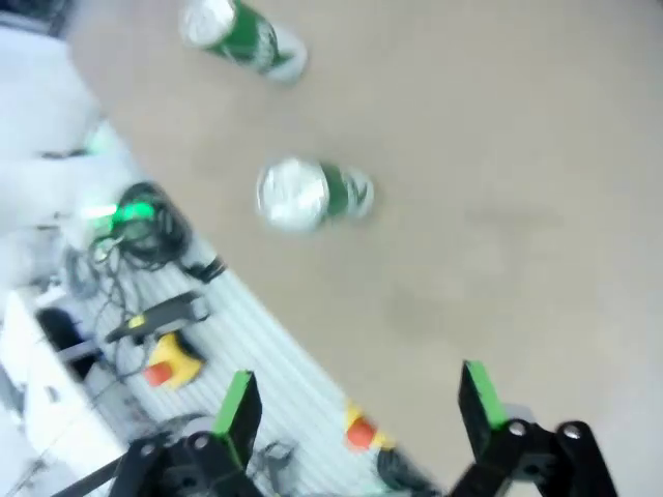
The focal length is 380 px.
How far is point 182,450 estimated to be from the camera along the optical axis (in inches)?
3.41

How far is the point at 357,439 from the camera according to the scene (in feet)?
1.351

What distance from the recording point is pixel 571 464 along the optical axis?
0.227ft

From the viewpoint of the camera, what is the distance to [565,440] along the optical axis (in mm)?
77

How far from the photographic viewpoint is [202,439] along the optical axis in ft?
0.294

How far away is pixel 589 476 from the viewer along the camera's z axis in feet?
0.207
